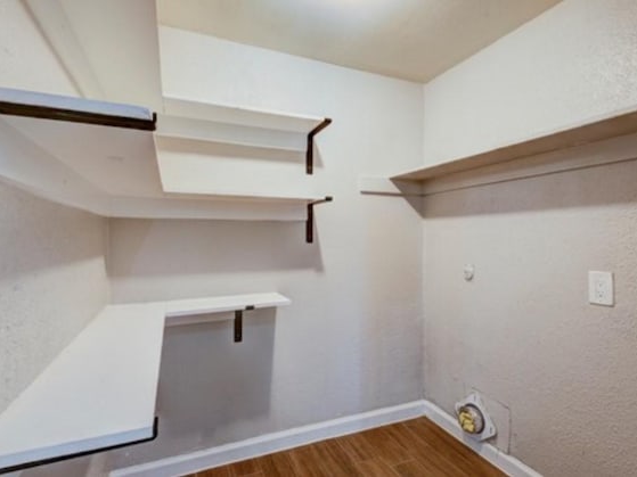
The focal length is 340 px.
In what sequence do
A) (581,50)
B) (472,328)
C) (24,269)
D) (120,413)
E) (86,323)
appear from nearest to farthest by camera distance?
1. (120,413)
2. (24,269)
3. (86,323)
4. (581,50)
5. (472,328)

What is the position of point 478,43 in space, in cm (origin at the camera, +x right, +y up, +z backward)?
(88, 108, -189)

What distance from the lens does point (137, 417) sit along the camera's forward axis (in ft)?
1.91

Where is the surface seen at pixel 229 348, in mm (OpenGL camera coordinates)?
(-496, -615, -1858)

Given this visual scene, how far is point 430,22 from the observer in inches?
66.5

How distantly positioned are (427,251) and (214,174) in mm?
1484

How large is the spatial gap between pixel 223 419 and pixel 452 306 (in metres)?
1.52

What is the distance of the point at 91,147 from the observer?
705 mm

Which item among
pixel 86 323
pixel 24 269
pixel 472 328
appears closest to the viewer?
pixel 24 269

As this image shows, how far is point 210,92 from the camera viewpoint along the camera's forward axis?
5.87 ft

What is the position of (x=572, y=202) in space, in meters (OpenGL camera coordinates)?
(1.12, 0.16, -1.52)

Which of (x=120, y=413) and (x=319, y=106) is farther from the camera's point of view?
(x=319, y=106)

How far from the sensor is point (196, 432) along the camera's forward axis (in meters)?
1.79

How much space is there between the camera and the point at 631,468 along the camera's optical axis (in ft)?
4.36

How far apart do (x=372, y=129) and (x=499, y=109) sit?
2.38 feet

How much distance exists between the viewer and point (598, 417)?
142cm

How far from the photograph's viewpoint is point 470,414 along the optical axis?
1.95m

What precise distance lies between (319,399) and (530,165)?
1.74 meters

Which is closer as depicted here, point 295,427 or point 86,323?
point 86,323

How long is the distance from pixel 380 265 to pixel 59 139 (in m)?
1.87

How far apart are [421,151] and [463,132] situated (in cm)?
34

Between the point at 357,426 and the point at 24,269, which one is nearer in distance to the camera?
the point at 24,269

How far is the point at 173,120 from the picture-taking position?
1.68 meters
